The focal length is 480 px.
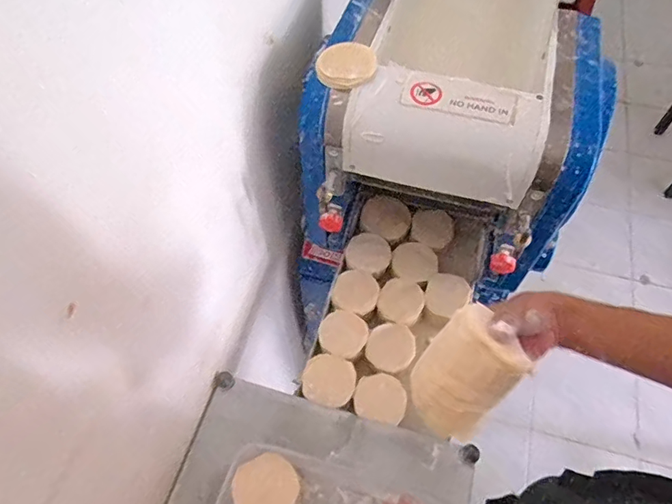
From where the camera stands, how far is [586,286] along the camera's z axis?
1809 mm

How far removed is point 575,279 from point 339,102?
1.54 m

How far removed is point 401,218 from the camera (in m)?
0.88

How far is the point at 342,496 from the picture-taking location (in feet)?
2.09

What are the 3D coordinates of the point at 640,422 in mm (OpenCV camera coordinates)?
(884, 495, 1394)

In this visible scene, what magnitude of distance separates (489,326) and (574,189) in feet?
0.90

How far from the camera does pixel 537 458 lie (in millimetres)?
1447

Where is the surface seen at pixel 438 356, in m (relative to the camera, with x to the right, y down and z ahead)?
(0.090, 0.092, 0.419)

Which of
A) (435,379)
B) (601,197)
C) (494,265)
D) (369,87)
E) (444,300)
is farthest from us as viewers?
(601,197)

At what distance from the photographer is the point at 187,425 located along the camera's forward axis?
673mm

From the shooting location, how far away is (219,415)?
69.6 cm

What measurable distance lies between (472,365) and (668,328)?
20.8 cm

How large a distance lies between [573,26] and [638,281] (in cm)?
136.2

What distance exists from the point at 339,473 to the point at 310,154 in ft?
1.44

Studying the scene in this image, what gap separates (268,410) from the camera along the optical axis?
2.313ft

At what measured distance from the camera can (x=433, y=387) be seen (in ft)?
1.38

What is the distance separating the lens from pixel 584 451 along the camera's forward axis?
1.43 m

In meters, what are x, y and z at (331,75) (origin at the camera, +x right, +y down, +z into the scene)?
(-0.006, -0.222, 0.603)

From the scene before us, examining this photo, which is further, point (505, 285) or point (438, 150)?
point (505, 285)

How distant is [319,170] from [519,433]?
120.5 centimetres

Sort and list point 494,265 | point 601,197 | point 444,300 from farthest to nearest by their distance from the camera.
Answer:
point 601,197 → point 444,300 → point 494,265

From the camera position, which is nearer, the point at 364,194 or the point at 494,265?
the point at 494,265
